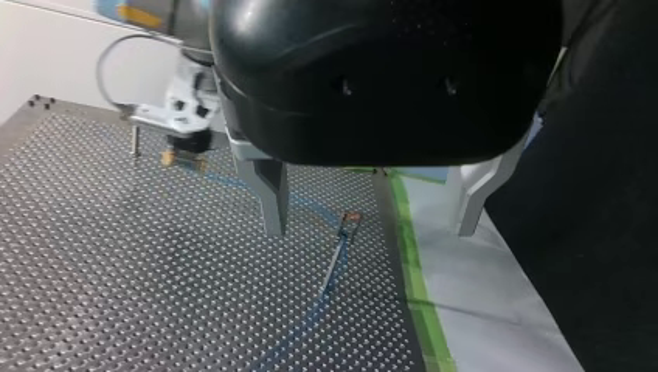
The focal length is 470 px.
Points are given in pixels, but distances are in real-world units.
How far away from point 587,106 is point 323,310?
2.361ft

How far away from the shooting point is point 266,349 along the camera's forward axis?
26.49 inches

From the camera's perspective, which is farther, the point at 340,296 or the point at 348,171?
the point at 348,171

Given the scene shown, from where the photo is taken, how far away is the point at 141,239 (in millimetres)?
777

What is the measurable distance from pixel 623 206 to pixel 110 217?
3.029 feet

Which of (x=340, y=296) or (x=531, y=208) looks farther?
(x=531, y=208)

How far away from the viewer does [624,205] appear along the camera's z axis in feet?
2.912

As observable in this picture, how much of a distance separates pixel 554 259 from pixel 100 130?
994 mm

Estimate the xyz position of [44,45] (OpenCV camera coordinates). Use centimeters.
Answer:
(-71.2, -38.1, 115.9)

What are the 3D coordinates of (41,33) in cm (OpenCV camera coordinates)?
(-71.3, -40.8, 114.7)

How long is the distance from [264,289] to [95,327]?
24.6 centimetres

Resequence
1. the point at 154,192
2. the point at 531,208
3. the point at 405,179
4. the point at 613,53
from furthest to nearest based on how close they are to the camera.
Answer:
the point at 405,179
the point at 531,208
the point at 613,53
the point at 154,192

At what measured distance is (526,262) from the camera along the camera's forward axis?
1.047 m

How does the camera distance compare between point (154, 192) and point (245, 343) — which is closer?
point (245, 343)

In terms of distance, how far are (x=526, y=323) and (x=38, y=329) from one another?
0.792 metres

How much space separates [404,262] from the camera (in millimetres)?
912

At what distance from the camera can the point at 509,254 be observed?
1059 mm

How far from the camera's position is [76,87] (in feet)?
3.965

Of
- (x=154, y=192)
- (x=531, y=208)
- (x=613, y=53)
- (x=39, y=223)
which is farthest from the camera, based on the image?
(x=531, y=208)

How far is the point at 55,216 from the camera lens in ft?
2.513

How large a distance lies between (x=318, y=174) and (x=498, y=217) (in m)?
0.466

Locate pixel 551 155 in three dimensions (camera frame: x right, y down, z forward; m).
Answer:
(0.497, -0.103, 1.082)

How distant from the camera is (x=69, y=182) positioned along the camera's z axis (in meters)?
0.839
